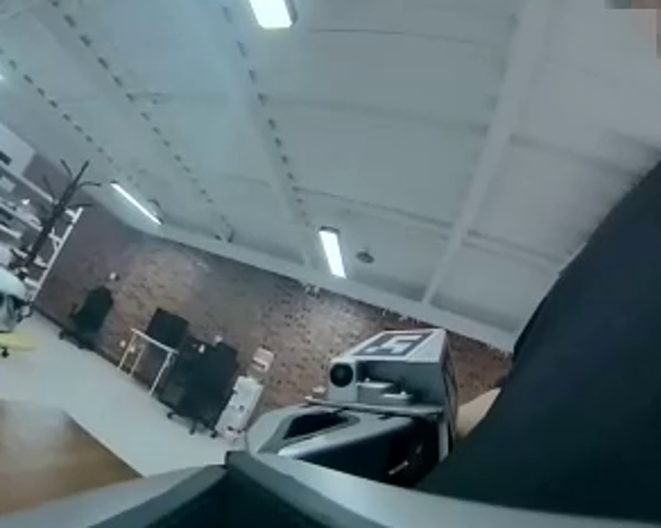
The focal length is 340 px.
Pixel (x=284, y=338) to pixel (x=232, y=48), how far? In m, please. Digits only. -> 3.69
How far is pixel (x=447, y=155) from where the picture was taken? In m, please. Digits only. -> 2.58
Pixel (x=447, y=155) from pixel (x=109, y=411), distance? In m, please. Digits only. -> 3.77
